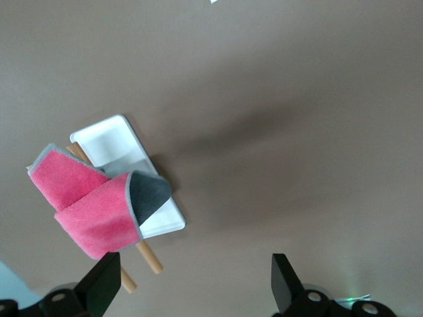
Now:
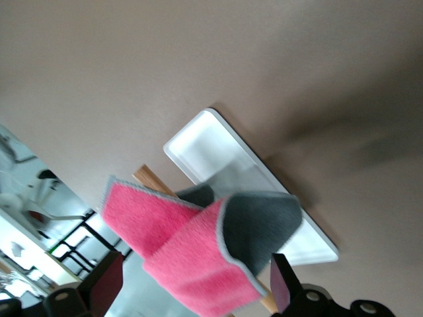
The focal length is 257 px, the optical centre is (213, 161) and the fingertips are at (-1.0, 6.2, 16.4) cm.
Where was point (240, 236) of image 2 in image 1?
[133, 198]
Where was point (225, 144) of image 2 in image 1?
[125, 142]
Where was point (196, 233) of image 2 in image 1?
[110, 189]
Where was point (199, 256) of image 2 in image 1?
[110, 204]
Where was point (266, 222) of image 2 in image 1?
[149, 193]
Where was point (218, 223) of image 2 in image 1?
[126, 184]
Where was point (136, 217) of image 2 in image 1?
[63, 177]
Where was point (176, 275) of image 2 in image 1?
[89, 218]
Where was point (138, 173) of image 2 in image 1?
[72, 146]
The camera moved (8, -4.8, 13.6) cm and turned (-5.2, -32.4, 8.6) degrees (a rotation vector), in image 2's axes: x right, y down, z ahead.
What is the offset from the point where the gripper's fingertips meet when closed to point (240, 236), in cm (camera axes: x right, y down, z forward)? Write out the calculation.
Match in image 1: (133, 198)
Lens distortion: small
Corrected for the turn = (133, 198) rotated by (5.2, 32.4, -8.6) degrees = (287, 174)
Shift in y = 174 - 236 = -62 px
Pixels from centre = 174 - 161 = 13 px
Depth = (focal length * move down - pixels from centre * move ahead) / shift = (257 * (-4.8) - 13 * 13.6) / (-62) = (-1233.6 - 176.8) / (-62) = -1410.4 / (-62) = 22.7 cm
Right of the camera = (x - centre x) * depth / focal length = (240 - 213) * 22.7 / 257 = 2.4 cm
Down from the camera = (y - centre y) * depth / focal length = (236 - 161) * 22.7 / 257 = 6.6 cm
From the fingertips = (right, down, depth) - fingertips = (2.4, 6.6, 22.7) - (-1.0, 6.2, 16.4) = (3.4, 0.4, 6.3) cm
Would closing now pinch that exact spot? no
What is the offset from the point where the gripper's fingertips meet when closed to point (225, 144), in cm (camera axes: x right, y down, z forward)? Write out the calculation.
Match in image 1: (125, 142)
Lens distortion: small
Corrected for the turn = (125, 142) rotated by (5.2, 32.4, -8.6) degrees = (270, 121)
Shift in x = 270 - 225 = 45 px
Pixels from centre = 270 - 213 = 57 px
Depth = (focal length * move right - pixels from centre * move ahead) / shift = (257 * 8 - 57 * 13.6) / 45 = (2056 - 775.2) / 45 = 1280.8 / 45 = 28.5 cm
Right of the camera = (x - centre x) * depth / focal length = (225 - 213) * 28.5 / 257 = 1.3 cm
Down from the camera = (y - centre y) * depth / focal length = (144 - 161) * 28.5 / 257 = -1.9 cm
From the fingertips = (right, down, depth) - fingertips = (1.3, -1.9, 28.5) - (-1.0, 6.2, 16.4) = (2.3, -8.1, 12.1) cm
Would closing now pinch that exact spot? no
